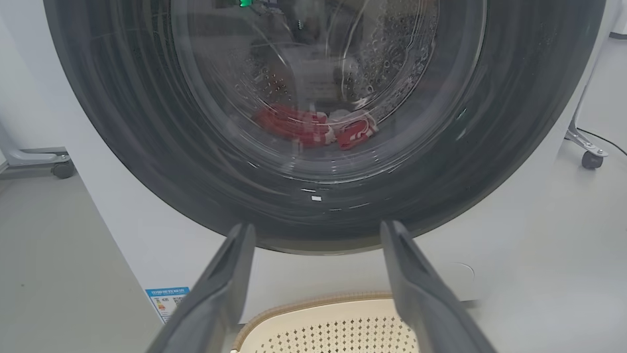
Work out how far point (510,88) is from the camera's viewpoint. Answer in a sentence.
Along the camera's viewing axis, point (510,88) is 30.4 centimetres out.

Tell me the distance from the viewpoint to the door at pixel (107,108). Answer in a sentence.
From where the picture was taken, the door at pixel (107,108) is about 26.9 centimetres away.

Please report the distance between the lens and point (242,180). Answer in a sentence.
Point (242,180) sits 32.9 centimetres from the camera.

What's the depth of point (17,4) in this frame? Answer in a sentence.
Point (17,4) sits 23.6 centimetres from the camera.

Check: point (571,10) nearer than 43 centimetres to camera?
Yes

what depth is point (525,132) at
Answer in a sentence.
In this image, the depth of point (525,132) is roughly 30.9 centimetres.

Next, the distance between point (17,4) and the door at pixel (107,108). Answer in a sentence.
Taking depth into account, point (17,4) and the door at pixel (107,108) are 9.3 centimetres apart.

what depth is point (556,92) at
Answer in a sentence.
Seen from the camera, point (556,92) lies at a depth of 28.9 centimetres.

